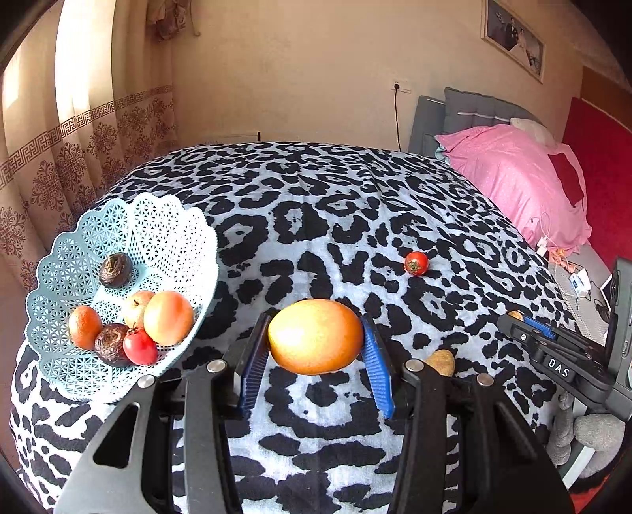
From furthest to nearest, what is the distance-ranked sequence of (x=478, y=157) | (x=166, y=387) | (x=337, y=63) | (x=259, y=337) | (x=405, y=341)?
(x=337, y=63), (x=478, y=157), (x=405, y=341), (x=259, y=337), (x=166, y=387)

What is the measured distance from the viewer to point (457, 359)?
0.184 meters

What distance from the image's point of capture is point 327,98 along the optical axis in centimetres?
133.8

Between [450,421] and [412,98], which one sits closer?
[450,421]

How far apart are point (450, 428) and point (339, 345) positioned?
0.145 meters

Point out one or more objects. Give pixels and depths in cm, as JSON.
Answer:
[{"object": "pale blue lattice plastic basket", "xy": [166, 222], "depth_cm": 22.3}, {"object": "big yellow-orange mango", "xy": [315, 336], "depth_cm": 9.6}]

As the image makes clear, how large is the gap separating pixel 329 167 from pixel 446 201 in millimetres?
219

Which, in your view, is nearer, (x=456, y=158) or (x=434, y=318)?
(x=434, y=318)

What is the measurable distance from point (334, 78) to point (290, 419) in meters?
1.695

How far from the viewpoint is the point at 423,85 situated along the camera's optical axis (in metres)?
1.309

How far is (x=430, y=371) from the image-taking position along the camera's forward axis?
72 millimetres

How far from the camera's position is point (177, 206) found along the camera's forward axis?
21.7cm

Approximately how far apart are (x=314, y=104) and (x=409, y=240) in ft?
4.755

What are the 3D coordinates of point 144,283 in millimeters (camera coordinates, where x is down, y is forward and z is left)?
(24, 204, 172)

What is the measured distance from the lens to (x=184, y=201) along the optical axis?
11.96 inches

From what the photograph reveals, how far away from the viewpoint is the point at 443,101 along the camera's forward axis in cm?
133.0

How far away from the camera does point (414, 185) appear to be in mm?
405

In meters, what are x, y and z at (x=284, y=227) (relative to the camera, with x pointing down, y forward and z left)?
(-0.038, 0.283, 0.034)
